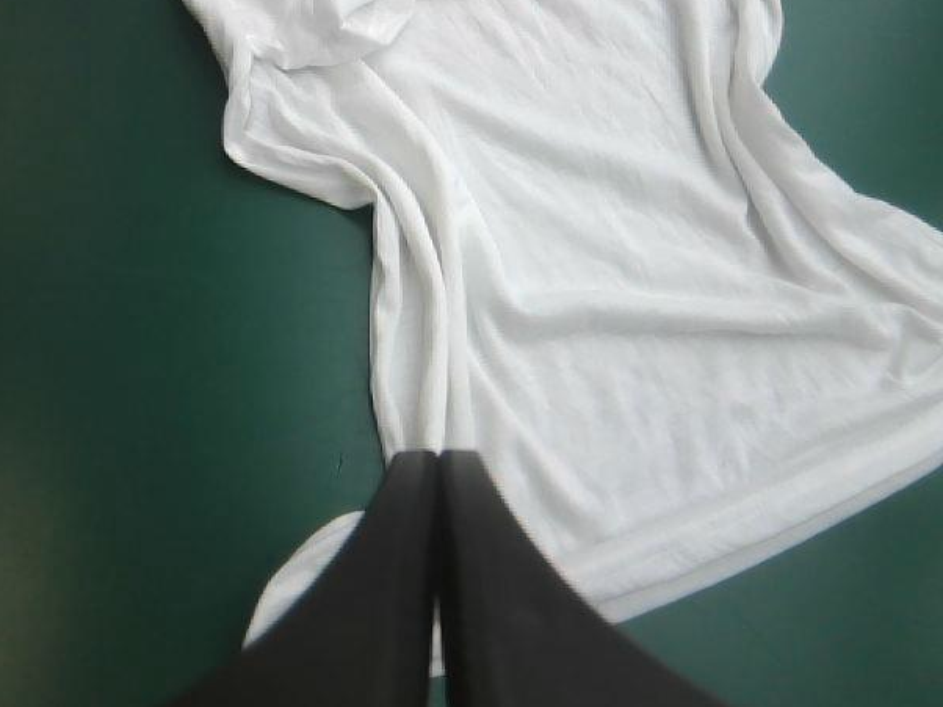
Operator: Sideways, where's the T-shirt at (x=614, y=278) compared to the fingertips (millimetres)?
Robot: 91mm to the right.
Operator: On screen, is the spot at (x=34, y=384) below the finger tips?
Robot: No.
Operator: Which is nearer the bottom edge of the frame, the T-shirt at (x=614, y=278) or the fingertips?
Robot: The fingertips.
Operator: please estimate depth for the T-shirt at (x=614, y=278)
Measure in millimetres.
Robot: 388mm.
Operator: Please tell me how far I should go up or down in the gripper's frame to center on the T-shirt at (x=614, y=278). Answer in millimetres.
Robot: 55mm down.
